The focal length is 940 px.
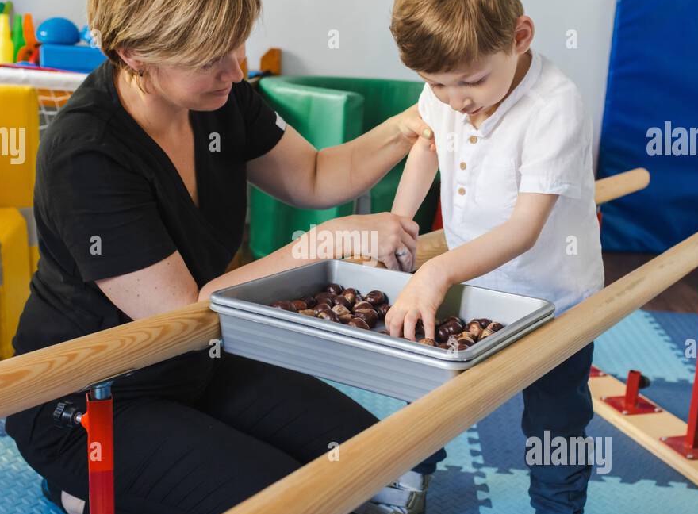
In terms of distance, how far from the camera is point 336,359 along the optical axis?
1.11 meters

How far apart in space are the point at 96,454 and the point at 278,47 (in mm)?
3351

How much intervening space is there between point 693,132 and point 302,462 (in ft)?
10.00

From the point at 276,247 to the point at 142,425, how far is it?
2.02m

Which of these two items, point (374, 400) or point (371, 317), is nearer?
point (371, 317)

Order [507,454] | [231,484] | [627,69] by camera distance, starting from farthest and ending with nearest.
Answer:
[627,69]
[507,454]
[231,484]

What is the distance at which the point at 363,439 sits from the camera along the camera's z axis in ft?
2.83

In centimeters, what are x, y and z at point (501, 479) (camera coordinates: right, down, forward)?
(35, 51, 216)

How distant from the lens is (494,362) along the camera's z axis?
1076 millimetres

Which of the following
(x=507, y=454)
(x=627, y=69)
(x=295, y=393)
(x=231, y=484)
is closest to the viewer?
(x=231, y=484)

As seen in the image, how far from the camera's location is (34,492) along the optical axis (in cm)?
197

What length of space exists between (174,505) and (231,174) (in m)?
0.60

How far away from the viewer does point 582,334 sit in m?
1.22

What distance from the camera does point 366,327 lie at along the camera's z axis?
3.89 ft

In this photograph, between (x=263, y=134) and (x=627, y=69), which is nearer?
(x=263, y=134)

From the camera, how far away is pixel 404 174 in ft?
5.72

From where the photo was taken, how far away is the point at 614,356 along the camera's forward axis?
9.92ft

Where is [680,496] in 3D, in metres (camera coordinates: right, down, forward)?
(0.76, 0.55, 2.16)

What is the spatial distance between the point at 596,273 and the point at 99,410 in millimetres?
958

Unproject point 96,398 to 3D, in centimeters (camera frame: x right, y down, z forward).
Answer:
(-30, 17, 110)

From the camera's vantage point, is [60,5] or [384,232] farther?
[60,5]

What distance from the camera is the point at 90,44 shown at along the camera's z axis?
364 cm

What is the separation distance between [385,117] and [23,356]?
3.00 meters
